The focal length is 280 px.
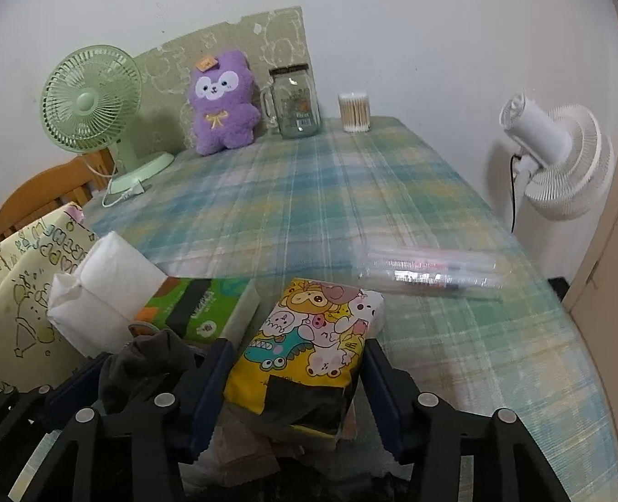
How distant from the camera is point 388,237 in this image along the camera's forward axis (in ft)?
0.732

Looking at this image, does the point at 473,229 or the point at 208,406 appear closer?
the point at 208,406

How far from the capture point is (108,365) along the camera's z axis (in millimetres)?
101

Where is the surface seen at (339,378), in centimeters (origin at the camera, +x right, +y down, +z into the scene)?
(1.2, 4.7, 9.6)

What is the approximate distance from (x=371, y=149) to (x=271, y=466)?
1.317ft

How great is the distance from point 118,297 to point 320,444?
0.156m

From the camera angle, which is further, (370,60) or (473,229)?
(370,60)

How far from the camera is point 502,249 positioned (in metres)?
0.192

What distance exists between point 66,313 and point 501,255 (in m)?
0.311

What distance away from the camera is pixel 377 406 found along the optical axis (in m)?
0.083

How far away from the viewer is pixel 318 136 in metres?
0.485

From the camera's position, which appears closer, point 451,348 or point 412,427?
point 412,427

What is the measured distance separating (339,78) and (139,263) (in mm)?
542

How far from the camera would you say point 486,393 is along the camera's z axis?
11.2 centimetres

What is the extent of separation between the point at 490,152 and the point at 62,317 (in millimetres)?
843

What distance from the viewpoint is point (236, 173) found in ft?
1.303

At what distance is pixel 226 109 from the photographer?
18.49 inches

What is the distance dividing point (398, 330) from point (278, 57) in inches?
22.77

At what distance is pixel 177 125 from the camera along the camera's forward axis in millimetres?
575

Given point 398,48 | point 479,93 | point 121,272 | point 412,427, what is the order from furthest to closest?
point 479,93
point 398,48
point 121,272
point 412,427

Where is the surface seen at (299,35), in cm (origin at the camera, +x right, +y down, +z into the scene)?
(-1.2, -45.1, 46.1)

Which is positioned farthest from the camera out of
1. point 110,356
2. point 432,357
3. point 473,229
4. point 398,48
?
point 398,48

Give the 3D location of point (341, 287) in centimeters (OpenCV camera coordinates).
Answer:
(1.6, 1.7, 13.4)
